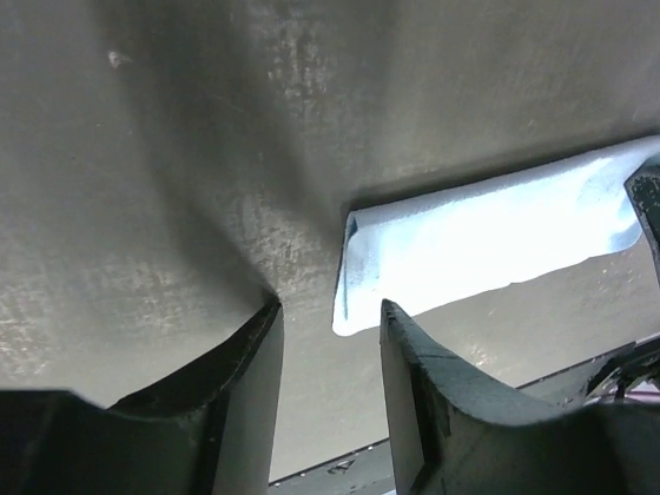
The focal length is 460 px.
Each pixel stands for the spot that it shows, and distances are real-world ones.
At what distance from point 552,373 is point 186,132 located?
0.35 m

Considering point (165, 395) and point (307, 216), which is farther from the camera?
point (307, 216)

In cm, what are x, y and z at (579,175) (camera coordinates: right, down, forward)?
(8.6, -2.5, 15.9)

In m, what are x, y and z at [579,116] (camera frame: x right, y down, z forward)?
(0.076, -0.040, 0.141)

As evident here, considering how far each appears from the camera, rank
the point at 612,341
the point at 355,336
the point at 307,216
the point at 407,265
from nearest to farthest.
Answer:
1. the point at 307,216
2. the point at 407,265
3. the point at 355,336
4. the point at 612,341

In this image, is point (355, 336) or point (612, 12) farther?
point (355, 336)

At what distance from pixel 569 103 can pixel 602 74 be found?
11mm

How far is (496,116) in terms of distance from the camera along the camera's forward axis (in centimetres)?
12.6

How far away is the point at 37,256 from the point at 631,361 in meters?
0.44

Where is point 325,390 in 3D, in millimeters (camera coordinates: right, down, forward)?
(-2, 66, 211)

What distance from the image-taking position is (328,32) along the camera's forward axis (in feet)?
0.30

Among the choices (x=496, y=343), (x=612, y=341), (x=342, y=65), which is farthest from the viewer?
(x=612, y=341)

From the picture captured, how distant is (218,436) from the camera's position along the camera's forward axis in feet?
0.22

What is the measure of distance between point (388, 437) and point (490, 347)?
0.323 feet

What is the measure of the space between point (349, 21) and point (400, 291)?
4.04 inches

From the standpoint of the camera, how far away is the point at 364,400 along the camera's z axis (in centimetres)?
23.8

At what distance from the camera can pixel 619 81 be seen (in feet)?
0.45

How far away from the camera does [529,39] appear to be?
0.11 metres

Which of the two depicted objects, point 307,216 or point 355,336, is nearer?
point 307,216

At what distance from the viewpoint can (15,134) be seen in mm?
81

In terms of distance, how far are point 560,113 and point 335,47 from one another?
0.08 metres

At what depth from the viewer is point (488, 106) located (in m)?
0.12

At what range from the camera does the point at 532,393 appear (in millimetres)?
364
